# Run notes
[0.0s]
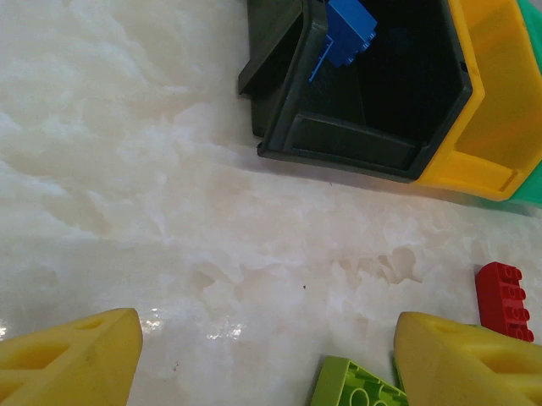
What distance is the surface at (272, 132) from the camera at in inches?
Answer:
6.6
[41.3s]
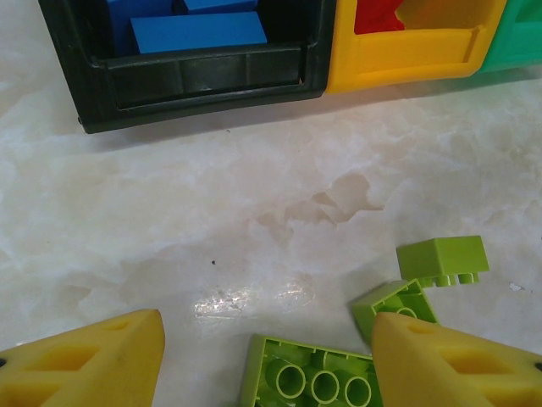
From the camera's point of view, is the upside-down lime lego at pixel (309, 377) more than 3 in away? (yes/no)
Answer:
Yes
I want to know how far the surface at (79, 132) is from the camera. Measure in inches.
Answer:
6.5
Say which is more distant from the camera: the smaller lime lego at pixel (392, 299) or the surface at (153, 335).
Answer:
smaller lime lego at pixel (392, 299)
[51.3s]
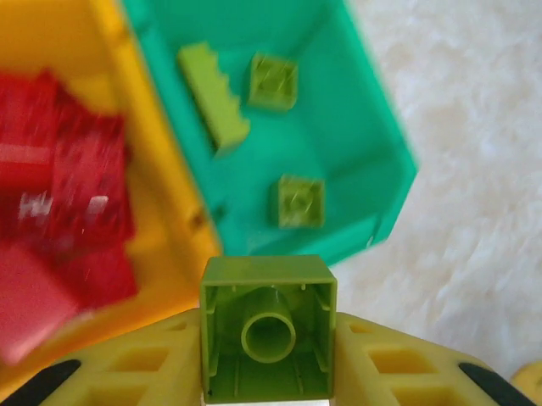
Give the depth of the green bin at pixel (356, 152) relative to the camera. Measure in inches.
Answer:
8.5
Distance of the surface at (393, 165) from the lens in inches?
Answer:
7.6
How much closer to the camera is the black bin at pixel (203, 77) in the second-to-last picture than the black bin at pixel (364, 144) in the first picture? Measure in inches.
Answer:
1.8
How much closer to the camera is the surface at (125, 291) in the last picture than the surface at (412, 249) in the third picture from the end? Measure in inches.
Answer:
2.8
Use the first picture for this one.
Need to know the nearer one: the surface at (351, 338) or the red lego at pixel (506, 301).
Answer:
surface at (351, 338)
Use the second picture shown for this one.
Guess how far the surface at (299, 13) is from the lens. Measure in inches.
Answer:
6.4
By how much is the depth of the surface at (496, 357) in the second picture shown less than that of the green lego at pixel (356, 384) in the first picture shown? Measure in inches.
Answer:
4.3
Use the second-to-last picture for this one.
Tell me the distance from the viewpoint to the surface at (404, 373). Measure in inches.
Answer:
2.9
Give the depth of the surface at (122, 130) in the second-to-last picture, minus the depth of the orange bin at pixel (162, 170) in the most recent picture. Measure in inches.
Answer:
1.2
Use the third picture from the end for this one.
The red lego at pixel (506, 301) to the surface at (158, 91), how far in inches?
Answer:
11.8
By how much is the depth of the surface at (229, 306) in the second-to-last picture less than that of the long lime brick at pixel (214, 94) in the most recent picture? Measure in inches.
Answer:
1.5
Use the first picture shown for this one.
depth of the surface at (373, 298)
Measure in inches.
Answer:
8.7
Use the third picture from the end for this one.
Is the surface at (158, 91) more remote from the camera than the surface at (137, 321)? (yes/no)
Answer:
Yes
